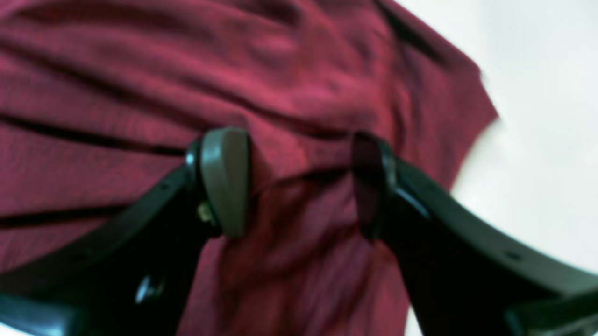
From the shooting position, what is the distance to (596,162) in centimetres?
15.9

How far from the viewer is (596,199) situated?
0.514 ft
